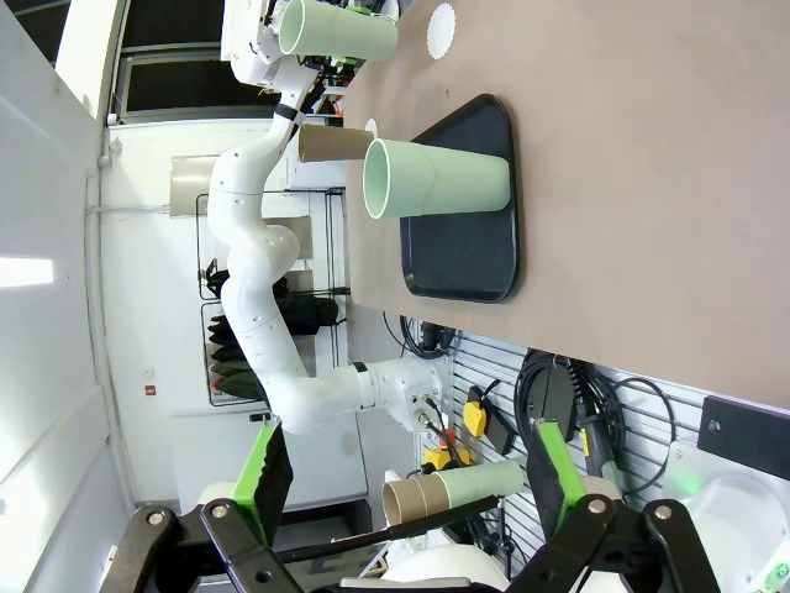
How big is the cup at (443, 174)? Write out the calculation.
Physical size ≈ 17.2 cm
Opposite edges: (363, 179), (509, 171)
Size in pixels = √((509 − 363)² + (179 − 171)²) = 146 px
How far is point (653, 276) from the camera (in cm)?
32.6
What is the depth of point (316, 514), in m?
4.896
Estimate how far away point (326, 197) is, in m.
4.293
